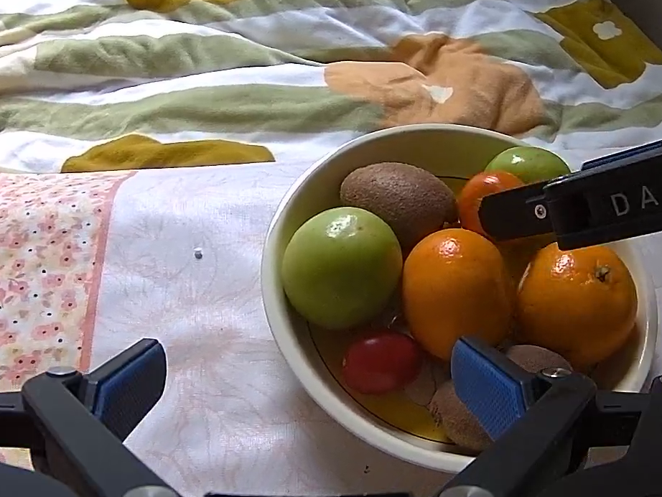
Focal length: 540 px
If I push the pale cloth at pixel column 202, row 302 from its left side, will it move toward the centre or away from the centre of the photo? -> toward the centre
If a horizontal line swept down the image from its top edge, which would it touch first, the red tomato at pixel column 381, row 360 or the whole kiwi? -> the whole kiwi
